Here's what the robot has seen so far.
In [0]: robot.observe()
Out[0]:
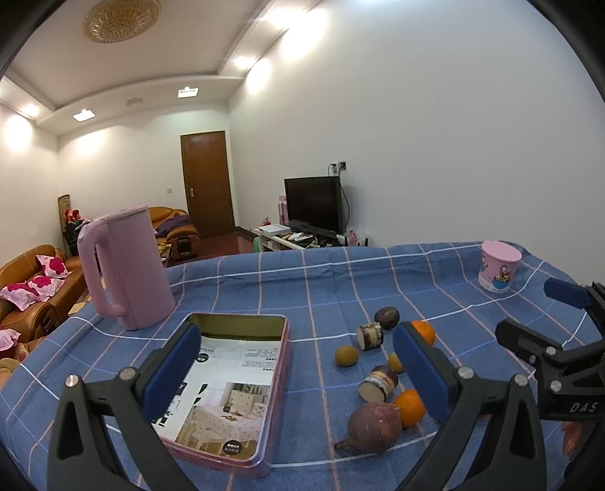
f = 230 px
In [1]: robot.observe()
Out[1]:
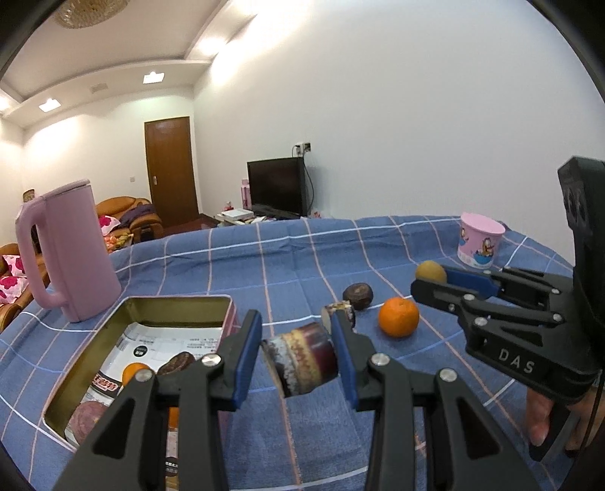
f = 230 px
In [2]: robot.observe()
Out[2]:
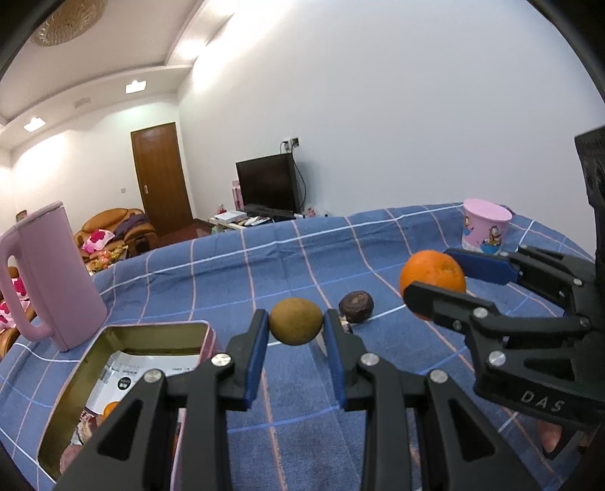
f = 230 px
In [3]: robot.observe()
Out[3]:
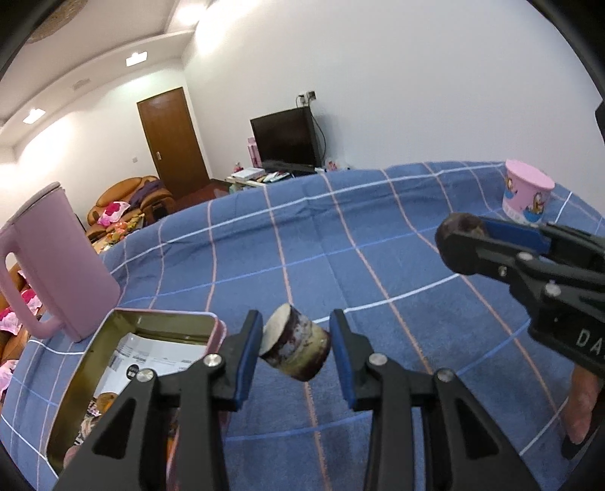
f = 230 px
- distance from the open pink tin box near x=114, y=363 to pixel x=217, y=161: 388.1 centimetres
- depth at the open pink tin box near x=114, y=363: 17.0 centimetres
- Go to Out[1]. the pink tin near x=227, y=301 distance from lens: 23.2 centimetres
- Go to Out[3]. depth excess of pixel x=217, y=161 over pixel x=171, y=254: 315.3 centimetres
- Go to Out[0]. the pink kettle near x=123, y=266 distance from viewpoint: 31.4 centimetres
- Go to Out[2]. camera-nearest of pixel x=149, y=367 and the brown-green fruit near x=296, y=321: the brown-green fruit near x=296, y=321
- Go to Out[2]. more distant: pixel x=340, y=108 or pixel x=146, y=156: pixel x=146, y=156
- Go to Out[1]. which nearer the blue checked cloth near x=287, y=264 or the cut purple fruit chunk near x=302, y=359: the cut purple fruit chunk
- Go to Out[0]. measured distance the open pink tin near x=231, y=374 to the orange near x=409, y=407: 20.7 centimetres
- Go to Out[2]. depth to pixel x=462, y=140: 72.7 centimetres
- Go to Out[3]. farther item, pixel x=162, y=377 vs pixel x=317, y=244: pixel x=317, y=244
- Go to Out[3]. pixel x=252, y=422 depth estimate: 13.0 centimetres
